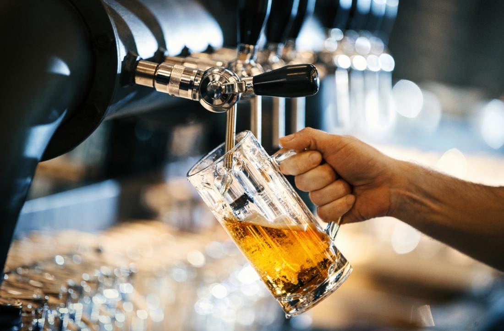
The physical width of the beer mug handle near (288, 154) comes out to 2.1 cm.
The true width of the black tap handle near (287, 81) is 2.6 cm.
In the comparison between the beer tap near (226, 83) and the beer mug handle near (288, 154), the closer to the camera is the beer tap.
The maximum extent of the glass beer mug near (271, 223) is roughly 16.7 cm.
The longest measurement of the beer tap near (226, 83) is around 15.3 cm.
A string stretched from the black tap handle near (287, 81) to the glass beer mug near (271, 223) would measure 13.6 cm.
